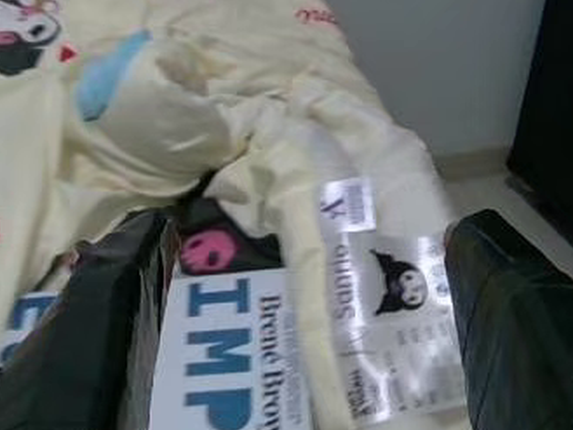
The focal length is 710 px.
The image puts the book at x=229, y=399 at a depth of 41.6 centimeters.
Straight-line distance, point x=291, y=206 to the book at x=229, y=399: 11.7 centimeters.
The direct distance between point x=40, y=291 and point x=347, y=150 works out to 22.8 centimeters.
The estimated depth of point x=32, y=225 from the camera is 49.1 centimeters.
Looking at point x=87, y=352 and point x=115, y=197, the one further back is point x=115, y=197.
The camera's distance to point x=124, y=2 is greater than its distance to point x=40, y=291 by 33.8 centimeters.
